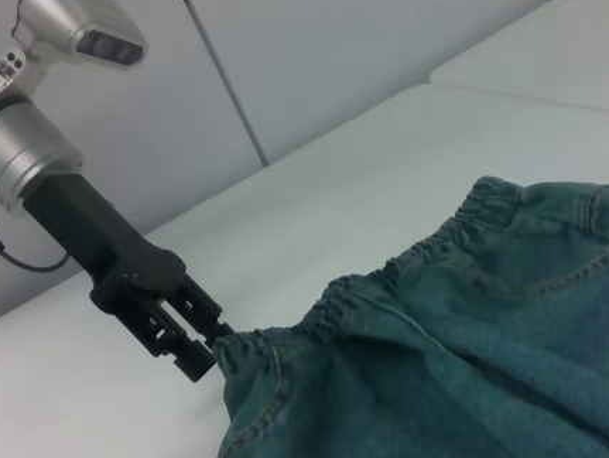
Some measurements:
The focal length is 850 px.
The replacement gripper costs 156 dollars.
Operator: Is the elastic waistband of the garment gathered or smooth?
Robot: gathered
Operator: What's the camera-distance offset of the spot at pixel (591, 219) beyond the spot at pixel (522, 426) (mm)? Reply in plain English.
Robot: Measured from the camera, the spot at pixel (591, 219) sits behind the spot at pixel (522, 426) by 112 millimeters.
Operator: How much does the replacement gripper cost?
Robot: 156 dollars
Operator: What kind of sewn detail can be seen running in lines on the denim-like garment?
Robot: visible seam stitching
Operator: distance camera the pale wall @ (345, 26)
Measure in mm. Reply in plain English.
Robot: Relative to the camera, the pale wall @ (345, 26) sits at a depth of 935 millimeters.
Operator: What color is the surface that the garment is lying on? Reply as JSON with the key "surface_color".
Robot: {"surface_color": "white"}
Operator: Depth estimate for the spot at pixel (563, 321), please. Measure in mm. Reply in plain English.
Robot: Measured from the camera, the spot at pixel (563, 321) is 446 millimeters away.
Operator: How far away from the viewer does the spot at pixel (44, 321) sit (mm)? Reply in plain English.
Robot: As far as I can tell, the spot at pixel (44, 321) is 812 millimeters from the camera.
